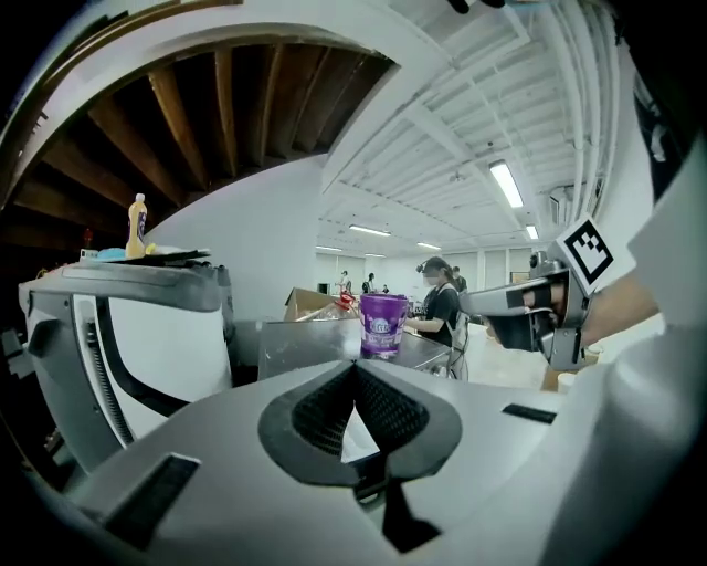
How far apart are pixel 348,259 and pixel 313,249 in real space, point to point (m)? No need to be exact.
Roughly 3.7 metres in a straight line.
depth from camera for pixel 348,259
In m, please. No need to be exact.
5.4 metres.
Can you tell how far pixel 223,257 is from the camera (m)? No need to be exact.
Maybe 1.3 metres.
Find the distance between pixel 405,239 and the camera. In m, please. No need to be exact.
Close to 5.0 metres.
Pixel 468,251 is how far from the camera (m)? No need to be exact.
It's about 5.1 metres away.
Depth estimate for pixel 326,132, please. In m, please. No need to be exact.
It's 1.4 metres away.
distance from camera to pixel 293,257 (m)? No need to be exact.
About 1.6 metres.
How far is pixel 313,249 from me, looking through this camera (m)? No need to be exact.
Pixel 313,249 sits about 1.7 metres away.
